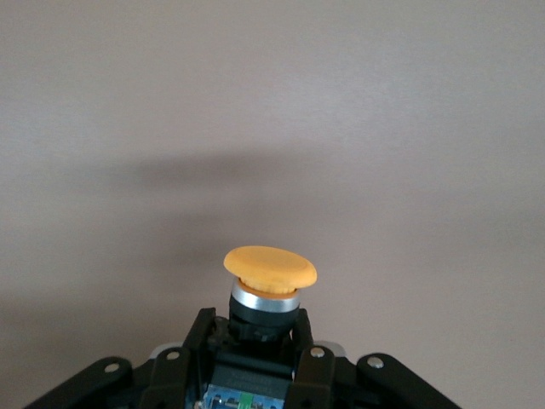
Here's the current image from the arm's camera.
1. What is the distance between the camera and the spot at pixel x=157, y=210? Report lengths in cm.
It's about 33.8 cm away.
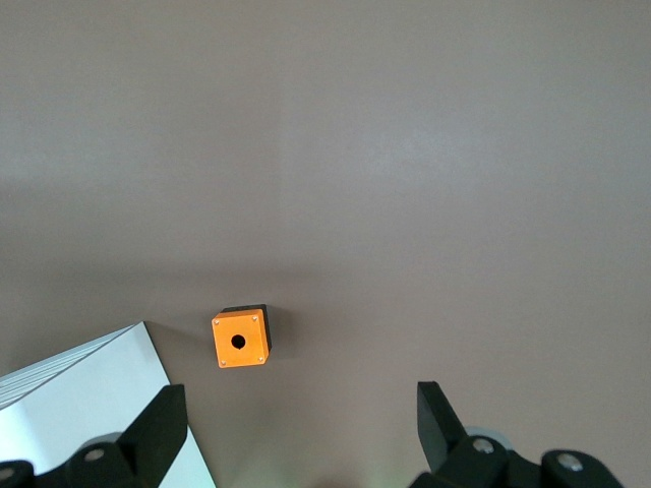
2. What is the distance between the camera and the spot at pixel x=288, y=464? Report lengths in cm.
It's about 68.0 cm away.
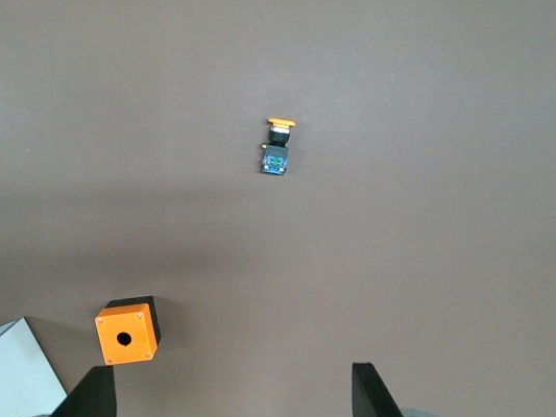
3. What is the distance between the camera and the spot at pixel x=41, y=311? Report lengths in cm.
It's about 61.9 cm away.
